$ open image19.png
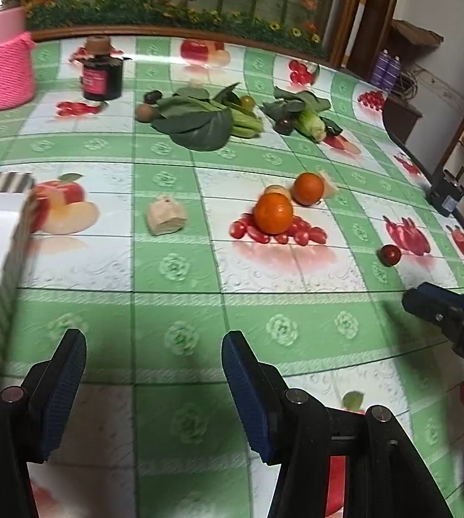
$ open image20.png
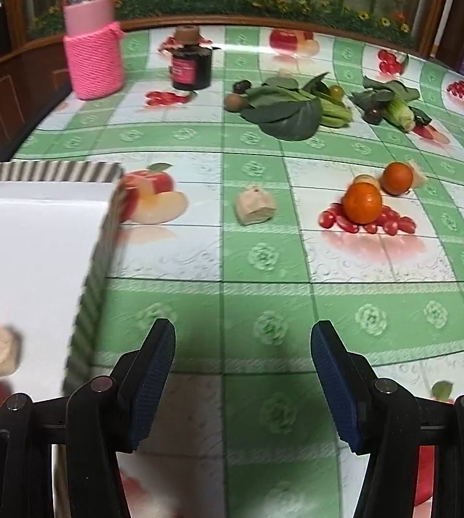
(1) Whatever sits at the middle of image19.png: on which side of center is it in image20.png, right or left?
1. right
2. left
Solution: 1.
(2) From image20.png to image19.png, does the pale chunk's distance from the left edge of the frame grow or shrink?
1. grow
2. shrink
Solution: 2.
